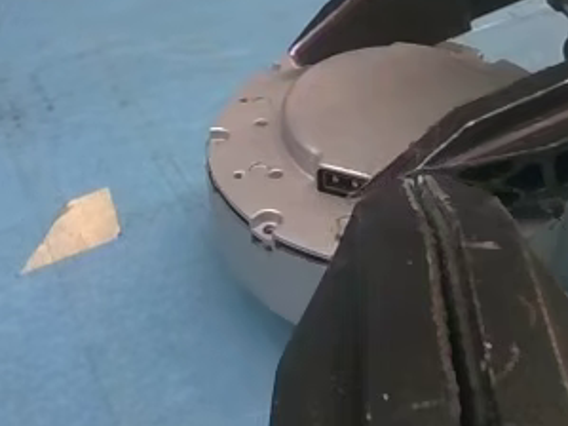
What's the as-the-crow-flies distance from the round housing at pixel (x=295, y=223) to the surface at (x=46, y=200), in metres? Leave out the unit. 0.11
Where along the depth axis is the round housing at pixel (x=295, y=223), counting from the camera, in metres? Leave out the unit. 0.16
Would you say the surface at (x=407, y=158) is behind the surface at (x=46, y=316), depth-wise, from the camera's view? Write 1 for yes and 0 for no. 0
What's the z-distance of the surface at (x=504, y=105) from the camera, in metres? Leave out the unit. 0.14
